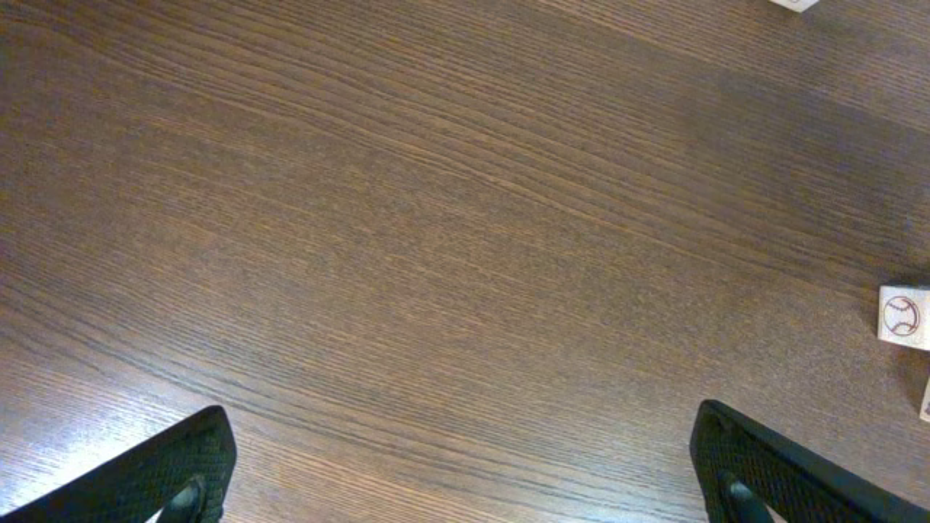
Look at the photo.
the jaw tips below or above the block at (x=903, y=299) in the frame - Below.
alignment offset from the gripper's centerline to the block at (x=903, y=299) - Right 0.23 m and down 0.05 m.
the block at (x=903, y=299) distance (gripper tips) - 0.28 m.
